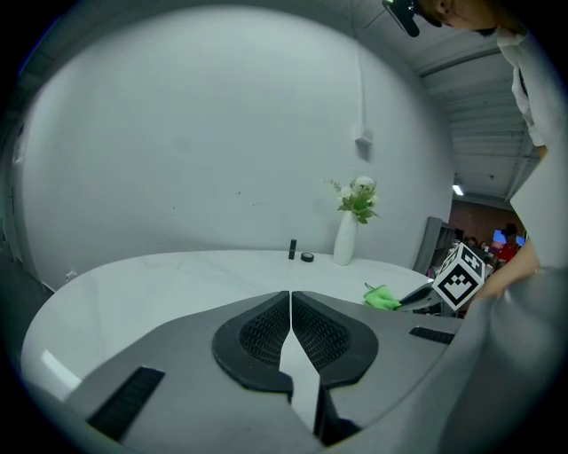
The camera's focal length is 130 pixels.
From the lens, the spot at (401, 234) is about 796 mm away.
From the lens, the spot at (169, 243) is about 426 mm away.
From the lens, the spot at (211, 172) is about 423 mm away.
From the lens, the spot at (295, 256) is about 514 mm away.
